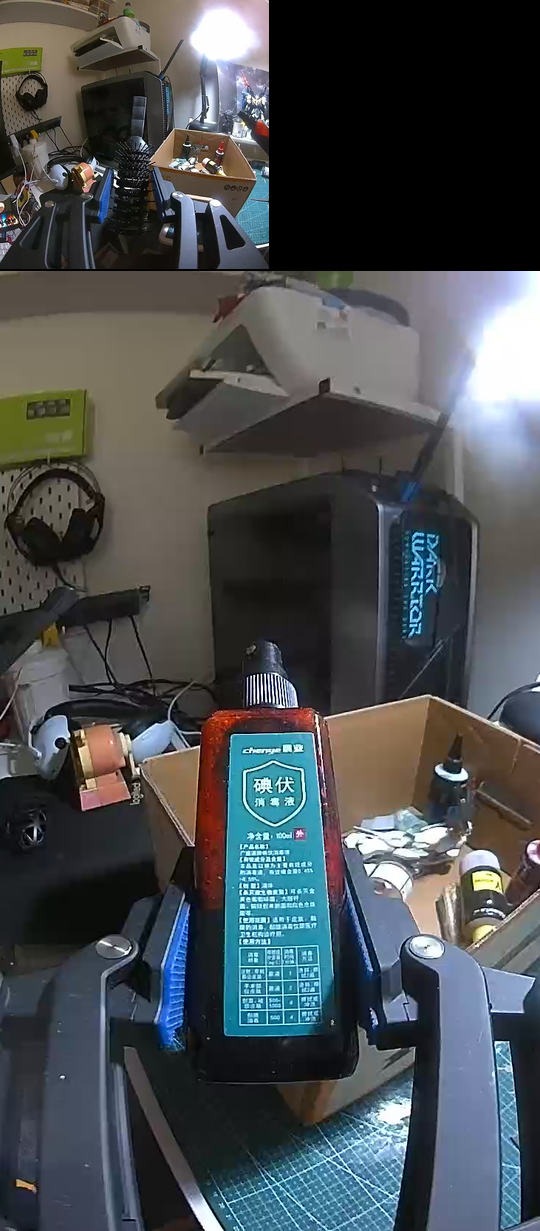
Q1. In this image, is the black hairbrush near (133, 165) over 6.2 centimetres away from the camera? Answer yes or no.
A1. Yes.

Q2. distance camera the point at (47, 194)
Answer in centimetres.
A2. About 37 centimetres.

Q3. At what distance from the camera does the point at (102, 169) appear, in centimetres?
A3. About 56 centimetres.

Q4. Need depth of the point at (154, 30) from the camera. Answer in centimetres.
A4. About 61 centimetres.

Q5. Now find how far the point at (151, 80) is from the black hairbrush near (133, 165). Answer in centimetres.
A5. About 45 centimetres.

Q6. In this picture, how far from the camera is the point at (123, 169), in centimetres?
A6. About 12 centimetres.

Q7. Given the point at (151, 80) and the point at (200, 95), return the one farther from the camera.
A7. The point at (200, 95).

